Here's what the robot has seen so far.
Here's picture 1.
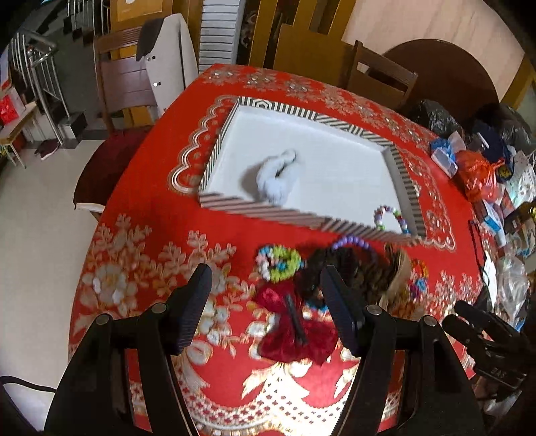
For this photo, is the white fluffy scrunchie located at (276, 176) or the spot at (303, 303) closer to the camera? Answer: the spot at (303, 303)
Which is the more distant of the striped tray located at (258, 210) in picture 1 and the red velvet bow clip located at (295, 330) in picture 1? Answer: the striped tray
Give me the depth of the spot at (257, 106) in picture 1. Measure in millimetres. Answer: 336 mm
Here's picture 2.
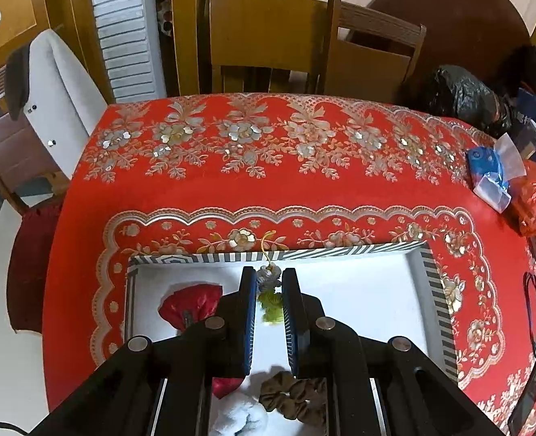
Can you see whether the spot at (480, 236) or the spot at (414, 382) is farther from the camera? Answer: the spot at (480, 236)
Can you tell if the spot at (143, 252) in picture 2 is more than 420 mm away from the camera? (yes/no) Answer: no
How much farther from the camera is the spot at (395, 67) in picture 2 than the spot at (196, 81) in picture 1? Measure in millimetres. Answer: 270 mm
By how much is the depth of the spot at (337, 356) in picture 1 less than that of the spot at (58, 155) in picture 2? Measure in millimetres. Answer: 317 mm
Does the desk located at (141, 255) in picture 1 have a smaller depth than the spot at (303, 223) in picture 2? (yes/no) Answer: yes
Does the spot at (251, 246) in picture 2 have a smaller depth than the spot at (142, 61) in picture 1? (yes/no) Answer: yes
